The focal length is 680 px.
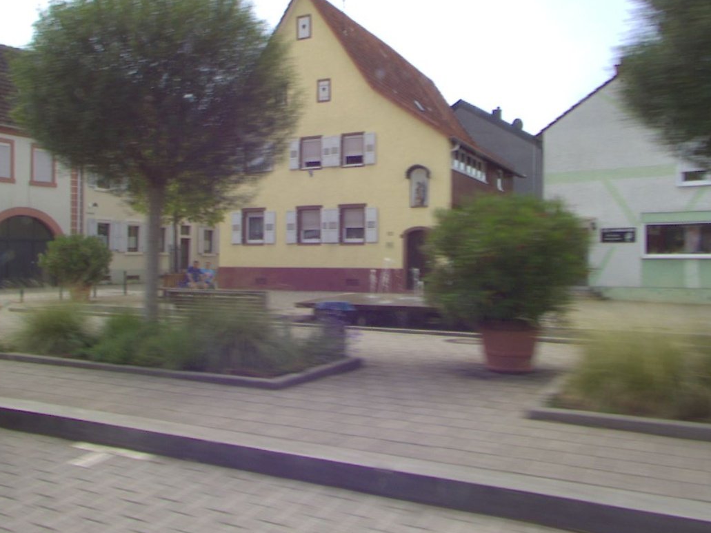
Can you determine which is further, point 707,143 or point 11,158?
point 11,158

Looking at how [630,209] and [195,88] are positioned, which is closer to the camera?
[195,88]

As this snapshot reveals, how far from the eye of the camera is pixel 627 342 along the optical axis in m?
5.69

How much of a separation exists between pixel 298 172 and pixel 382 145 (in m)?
3.93

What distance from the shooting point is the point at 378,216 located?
89.5ft

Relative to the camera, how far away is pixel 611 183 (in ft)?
81.1

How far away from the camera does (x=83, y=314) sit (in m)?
8.83

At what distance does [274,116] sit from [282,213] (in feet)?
68.3

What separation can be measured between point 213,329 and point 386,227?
20.0 metres

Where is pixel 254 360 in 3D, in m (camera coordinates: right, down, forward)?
(-1.09, 0.97, 7.25)

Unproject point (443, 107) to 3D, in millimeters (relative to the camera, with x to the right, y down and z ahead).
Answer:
(5127, -9075, 40206)

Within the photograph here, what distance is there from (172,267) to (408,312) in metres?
10.2

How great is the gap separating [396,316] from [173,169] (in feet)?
22.5

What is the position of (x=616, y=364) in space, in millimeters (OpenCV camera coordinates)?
(2082, 753, 5589)

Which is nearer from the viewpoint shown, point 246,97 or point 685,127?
point 685,127

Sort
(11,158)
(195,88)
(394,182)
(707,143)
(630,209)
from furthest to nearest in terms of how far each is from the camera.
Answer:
(11,158) > (394,182) > (630,209) > (195,88) > (707,143)

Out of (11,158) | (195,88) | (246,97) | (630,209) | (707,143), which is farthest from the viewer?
(11,158)

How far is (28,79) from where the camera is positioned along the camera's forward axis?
7.52 metres

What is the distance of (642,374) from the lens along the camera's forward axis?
5507 mm

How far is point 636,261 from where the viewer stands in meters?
24.2

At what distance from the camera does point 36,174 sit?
3020 centimetres

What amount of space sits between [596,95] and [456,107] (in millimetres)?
18650

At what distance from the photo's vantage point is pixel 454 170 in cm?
2822
